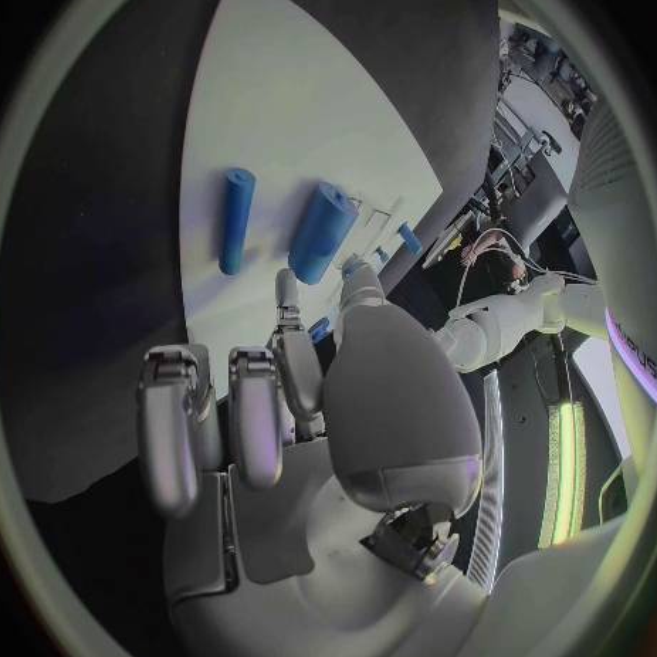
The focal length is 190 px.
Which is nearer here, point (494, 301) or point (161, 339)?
point (161, 339)

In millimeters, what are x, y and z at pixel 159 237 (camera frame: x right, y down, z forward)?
(-87, -38, 71)

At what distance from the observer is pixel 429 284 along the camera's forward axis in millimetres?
2410

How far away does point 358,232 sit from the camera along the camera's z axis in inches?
6.83

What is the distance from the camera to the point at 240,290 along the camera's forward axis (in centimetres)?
14.8

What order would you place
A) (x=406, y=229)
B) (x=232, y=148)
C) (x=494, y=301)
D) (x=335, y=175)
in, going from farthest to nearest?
(x=494, y=301), (x=406, y=229), (x=335, y=175), (x=232, y=148)

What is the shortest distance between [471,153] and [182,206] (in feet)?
1.44

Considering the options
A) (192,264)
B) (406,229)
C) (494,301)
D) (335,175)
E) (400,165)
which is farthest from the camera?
(494,301)

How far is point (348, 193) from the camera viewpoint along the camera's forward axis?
147mm

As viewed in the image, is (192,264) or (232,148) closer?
(232,148)

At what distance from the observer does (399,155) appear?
145 millimetres

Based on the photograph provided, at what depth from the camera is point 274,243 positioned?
137 millimetres

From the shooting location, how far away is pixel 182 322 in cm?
12.3

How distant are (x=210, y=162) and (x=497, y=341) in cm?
46.2

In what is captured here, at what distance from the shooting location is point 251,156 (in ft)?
0.25

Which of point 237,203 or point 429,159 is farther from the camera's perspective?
point 429,159

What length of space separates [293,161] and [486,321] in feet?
1.34

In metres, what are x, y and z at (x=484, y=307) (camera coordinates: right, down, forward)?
(0.328, -0.036, 0.323)

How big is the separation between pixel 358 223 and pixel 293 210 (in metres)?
0.07

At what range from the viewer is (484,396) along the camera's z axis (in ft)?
7.66

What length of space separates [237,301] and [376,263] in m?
0.24

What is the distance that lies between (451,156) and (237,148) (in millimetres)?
305

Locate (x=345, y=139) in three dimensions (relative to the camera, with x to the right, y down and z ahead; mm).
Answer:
(12, -99, 102)
